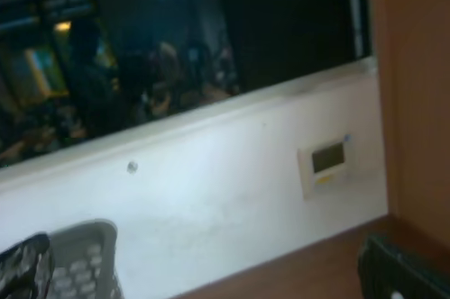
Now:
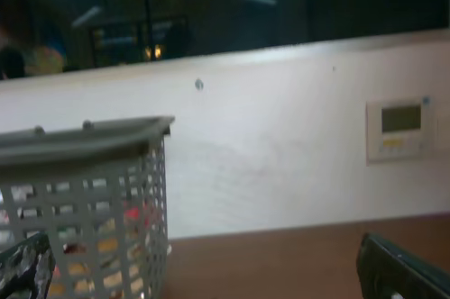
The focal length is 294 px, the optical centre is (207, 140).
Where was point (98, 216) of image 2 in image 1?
out of view
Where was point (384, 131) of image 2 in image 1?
[316, 171]
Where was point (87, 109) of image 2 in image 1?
[11, 217]
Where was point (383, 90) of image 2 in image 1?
[310, 135]
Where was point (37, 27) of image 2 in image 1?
out of view
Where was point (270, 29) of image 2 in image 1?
[195, 86]
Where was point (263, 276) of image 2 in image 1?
out of view
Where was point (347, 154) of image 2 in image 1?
[286, 196]
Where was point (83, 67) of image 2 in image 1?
out of view
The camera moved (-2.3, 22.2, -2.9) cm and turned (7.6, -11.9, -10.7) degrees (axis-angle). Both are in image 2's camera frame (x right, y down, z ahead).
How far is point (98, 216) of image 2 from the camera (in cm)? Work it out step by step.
Match in image 1: out of view, so can't triangulate
Estimated depth ≈ 31.7 cm
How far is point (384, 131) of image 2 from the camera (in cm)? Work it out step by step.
Match in image 1: (316, 171)
Lens distortion: small
Corrected for the turn = (316, 171) rotated by (-7.6, 11.9, 10.7) degrees = (384, 246)
Parallax in y = 246 - 131 = 115 px
Pixels from centre = 246 - 140 = 106 px
Depth = (focal length · move down - pixels from centre · move ahead) / parallax = (294 · 22.2 - 106 · (-2.9)) / 115 = (6526.8 - (-307.4)) / 115 = 6834.2 / 115 = 59.4 cm
